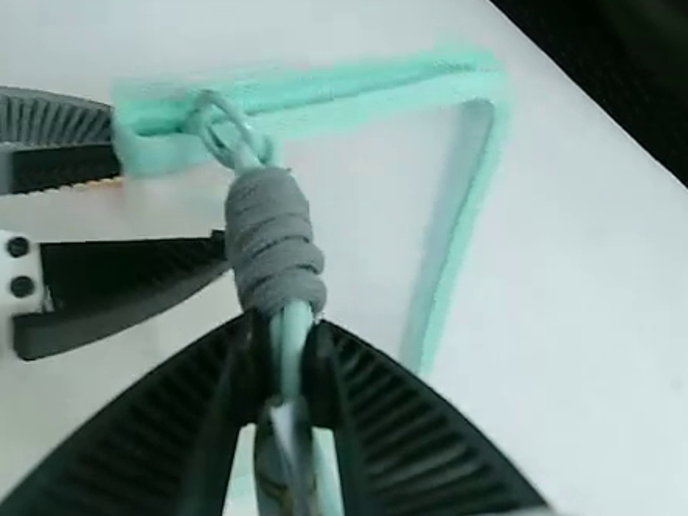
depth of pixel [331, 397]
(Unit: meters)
About 0.116 m.
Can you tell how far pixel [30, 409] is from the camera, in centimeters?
About 32.8 cm.
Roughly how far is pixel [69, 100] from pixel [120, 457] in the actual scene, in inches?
About 6.1 in.
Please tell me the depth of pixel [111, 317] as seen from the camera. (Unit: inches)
About 7.9 in.
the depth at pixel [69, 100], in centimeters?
About 21.7 cm.
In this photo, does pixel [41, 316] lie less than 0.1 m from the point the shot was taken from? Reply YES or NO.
NO.
